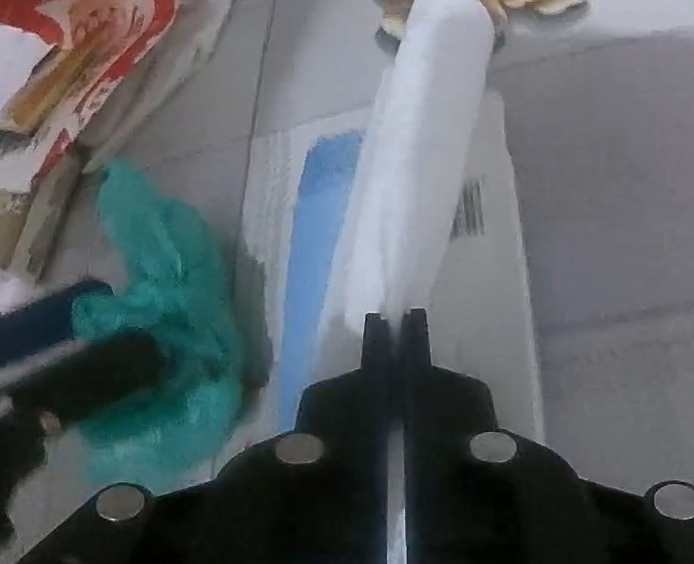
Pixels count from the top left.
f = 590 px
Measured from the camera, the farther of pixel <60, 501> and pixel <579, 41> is pixel <60, 501>.
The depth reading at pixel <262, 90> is 262 millimetres.
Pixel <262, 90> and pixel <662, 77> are 175 millimetres apart.
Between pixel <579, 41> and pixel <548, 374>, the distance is 125 millimetres.
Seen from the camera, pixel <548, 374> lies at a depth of 163 millimetres.
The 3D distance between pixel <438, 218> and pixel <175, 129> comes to 184 millimetres.
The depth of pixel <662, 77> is 175 millimetres.
